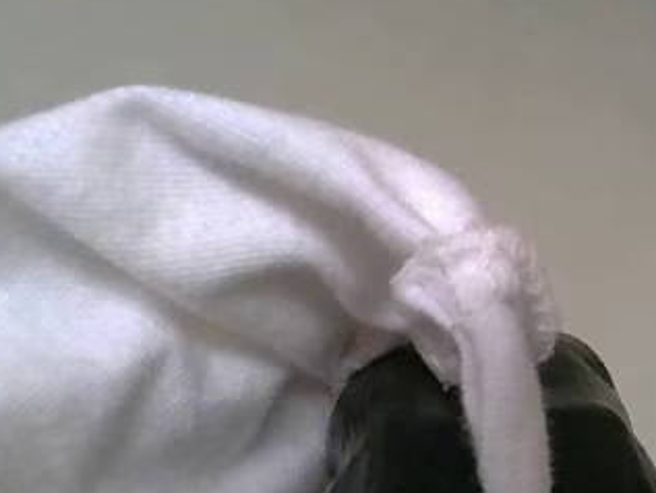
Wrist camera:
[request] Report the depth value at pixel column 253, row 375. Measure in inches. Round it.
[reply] 4 in
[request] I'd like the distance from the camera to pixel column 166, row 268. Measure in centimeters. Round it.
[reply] 8 cm
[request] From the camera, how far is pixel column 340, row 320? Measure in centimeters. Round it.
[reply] 8 cm
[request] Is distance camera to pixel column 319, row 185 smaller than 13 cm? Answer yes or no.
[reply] Yes
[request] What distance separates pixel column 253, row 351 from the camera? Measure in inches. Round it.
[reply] 4 in
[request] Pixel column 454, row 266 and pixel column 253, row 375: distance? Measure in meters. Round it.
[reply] 0.03 m
